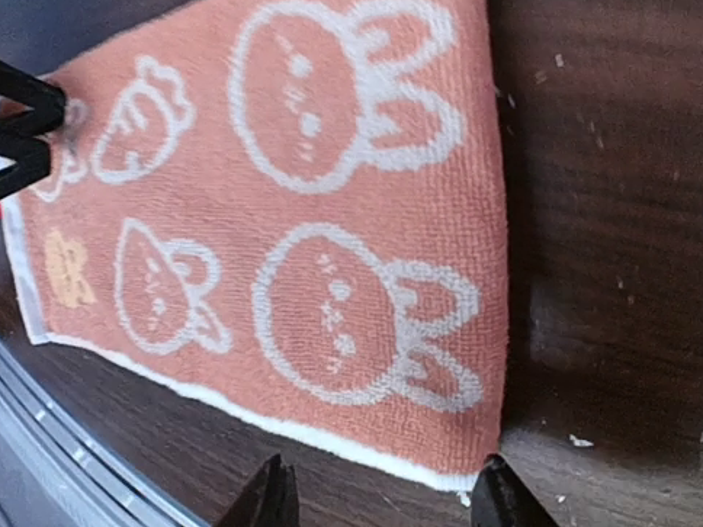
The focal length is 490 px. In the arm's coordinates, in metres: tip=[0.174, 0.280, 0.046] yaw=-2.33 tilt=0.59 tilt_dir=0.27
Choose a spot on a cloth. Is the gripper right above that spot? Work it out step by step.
Cloth: pixel (266, 222)
Where the gripper would land: (432, 426)
Offset right in the picture ≈ -0.050 m
Offset up in the picture ≈ 0.047 m
Picture right, in the arm's axes = (cos(yaw), sin(yaw)) = (cos(-2.33), sin(-2.33)) = (-0.688, -0.725)
Picture up, in the arm's axes = (-sin(yaw), cos(yaw)) = (0.725, -0.688)
Move = offset right × picture right + offset up × picture up = -0.050 × (-0.688, -0.725) + 0.047 × (0.725, -0.688) = (0.068, 0.004) m
New position = tip + move = (0.174, 0.280) + (0.068, 0.004) = (0.242, 0.284) m
Length of the move = √(0.068² + 0.004²) = 0.068 m
Lined up (within 0.02 m)? 0.068 ≥ 0.02, so no
